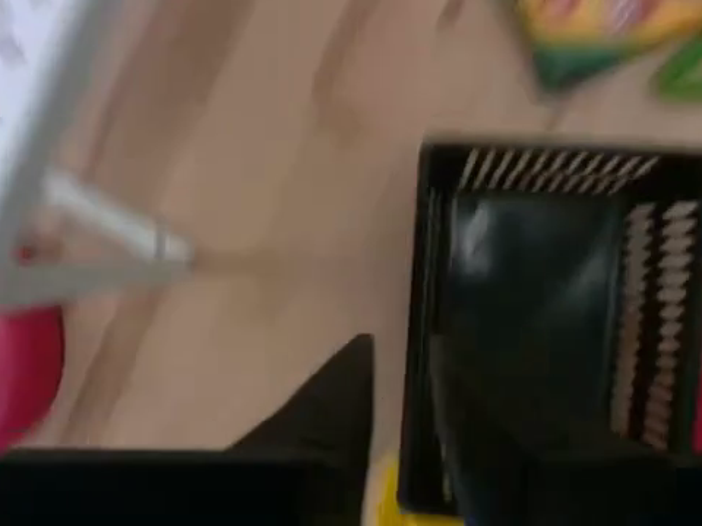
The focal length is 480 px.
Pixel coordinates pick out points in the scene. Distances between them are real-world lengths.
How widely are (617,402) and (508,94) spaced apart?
0.516 feet

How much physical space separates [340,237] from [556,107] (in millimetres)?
122

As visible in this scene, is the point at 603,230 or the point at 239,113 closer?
the point at 603,230

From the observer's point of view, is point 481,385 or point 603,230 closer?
point 481,385

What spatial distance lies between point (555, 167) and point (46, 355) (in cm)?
27.4

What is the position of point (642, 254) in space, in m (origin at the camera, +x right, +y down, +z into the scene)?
(0.129, -0.004, 0.205)

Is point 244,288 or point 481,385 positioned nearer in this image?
point 481,385

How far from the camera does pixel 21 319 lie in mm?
250

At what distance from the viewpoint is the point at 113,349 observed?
0.878ft

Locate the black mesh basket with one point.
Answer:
(556, 306)

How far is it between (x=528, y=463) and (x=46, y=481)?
0.06 meters

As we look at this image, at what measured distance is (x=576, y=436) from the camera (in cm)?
6.0

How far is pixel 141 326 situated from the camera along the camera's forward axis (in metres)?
0.26

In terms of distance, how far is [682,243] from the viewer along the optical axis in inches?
7.10

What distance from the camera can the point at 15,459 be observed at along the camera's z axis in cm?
3.5

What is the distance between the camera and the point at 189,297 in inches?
10.16

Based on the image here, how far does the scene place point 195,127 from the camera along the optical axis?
0.25m

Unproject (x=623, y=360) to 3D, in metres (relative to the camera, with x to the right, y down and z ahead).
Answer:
(0.128, 0.046, 0.218)
